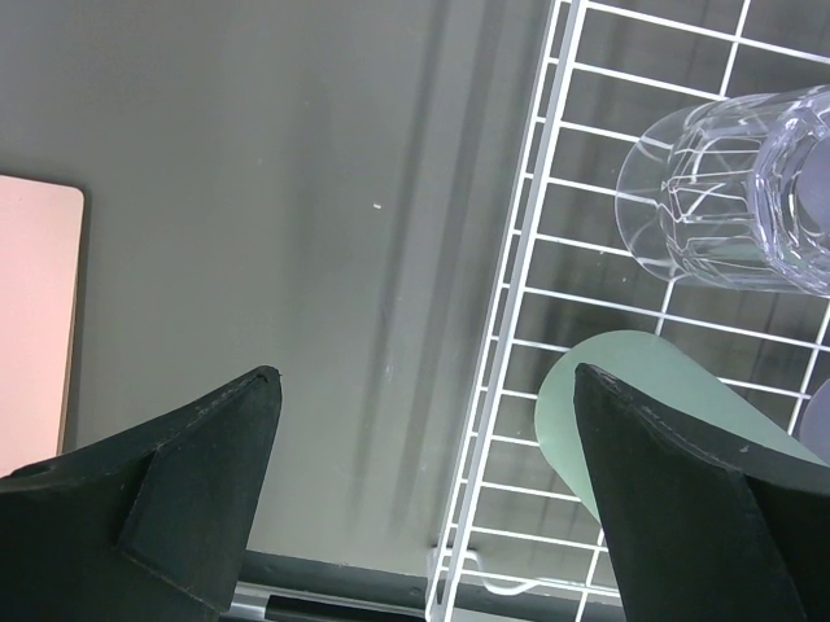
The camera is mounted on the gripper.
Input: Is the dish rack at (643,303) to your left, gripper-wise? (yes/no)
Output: no
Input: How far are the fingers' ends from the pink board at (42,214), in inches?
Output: 9.8in
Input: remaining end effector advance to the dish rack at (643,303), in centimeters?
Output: 11.4cm
